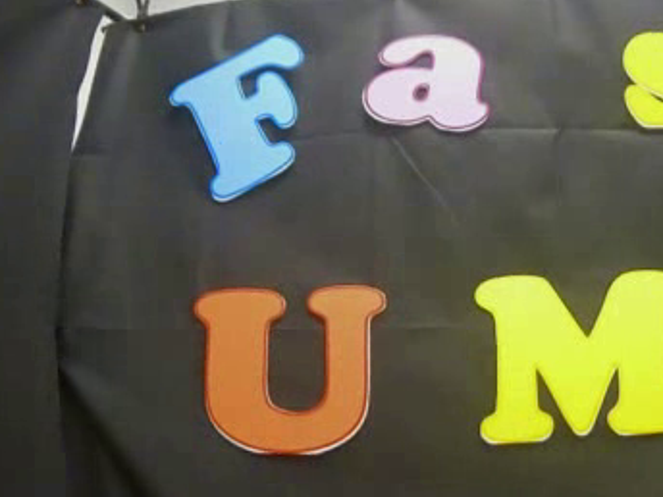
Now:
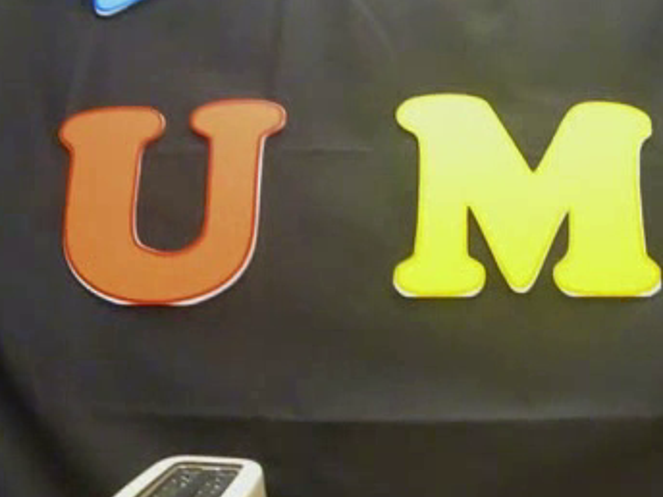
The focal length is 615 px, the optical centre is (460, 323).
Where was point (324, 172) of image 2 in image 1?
[419, 345]
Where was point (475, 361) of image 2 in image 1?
[549, 490]
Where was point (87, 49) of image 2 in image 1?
[207, 230]
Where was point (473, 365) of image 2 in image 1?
[547, 493]
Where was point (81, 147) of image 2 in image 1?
[215, 322]
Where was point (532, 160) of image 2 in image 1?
[586, 328]
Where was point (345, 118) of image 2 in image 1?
[432, 298]
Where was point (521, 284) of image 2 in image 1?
[582, 428]
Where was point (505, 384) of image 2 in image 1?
out of view
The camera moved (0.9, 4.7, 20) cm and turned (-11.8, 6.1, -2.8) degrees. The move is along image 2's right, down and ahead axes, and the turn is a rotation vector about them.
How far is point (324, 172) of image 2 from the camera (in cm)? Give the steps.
Match in image 1: (419, 345)
Lens distortion: too large to triangulate
Depth ≈ 72.4 cm
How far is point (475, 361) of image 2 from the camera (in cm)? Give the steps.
Match in image 1: (549, 490)
Lens distortion: too large to triangulate
Depth ≈ 75.9 cm
